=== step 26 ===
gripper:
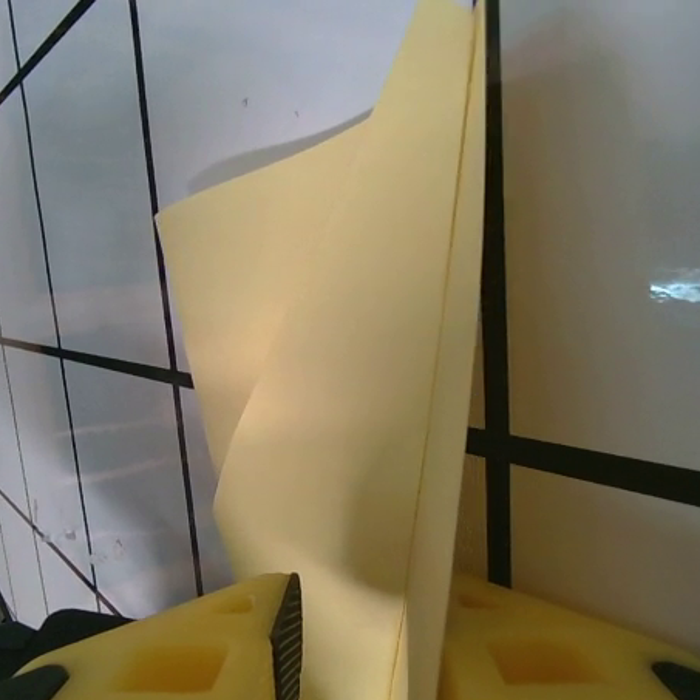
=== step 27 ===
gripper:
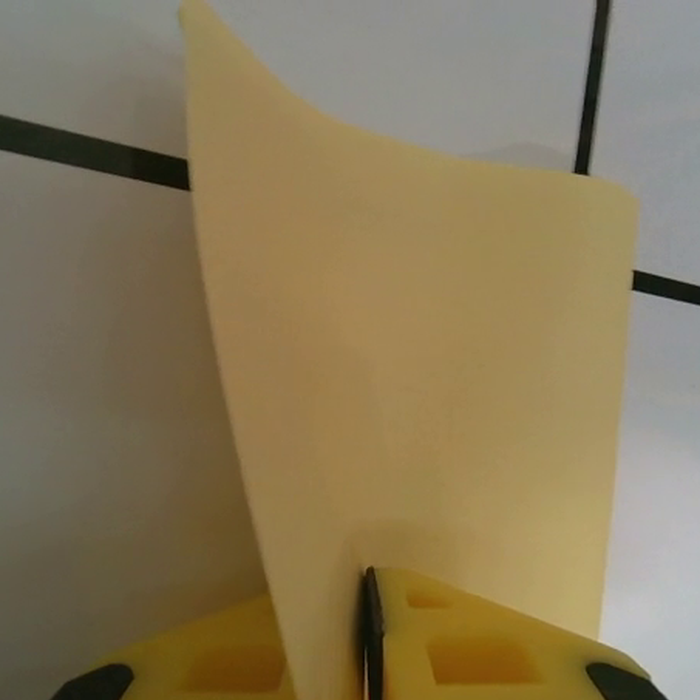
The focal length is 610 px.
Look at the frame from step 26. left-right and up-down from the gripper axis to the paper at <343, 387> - left: 0.2cm / up: 3.1cm
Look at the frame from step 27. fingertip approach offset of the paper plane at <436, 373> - 2.2cm
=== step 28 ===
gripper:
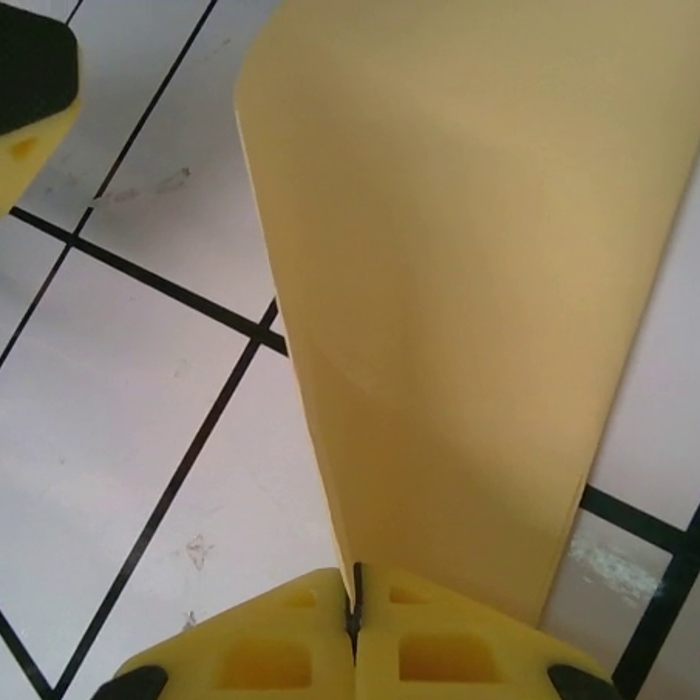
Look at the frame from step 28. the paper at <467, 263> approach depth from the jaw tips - 5.2cm
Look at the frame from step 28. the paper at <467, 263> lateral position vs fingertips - right: 2.3cm
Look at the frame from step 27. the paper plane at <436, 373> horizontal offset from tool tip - right: 1.3cm
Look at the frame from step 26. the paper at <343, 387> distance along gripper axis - 1.3cm
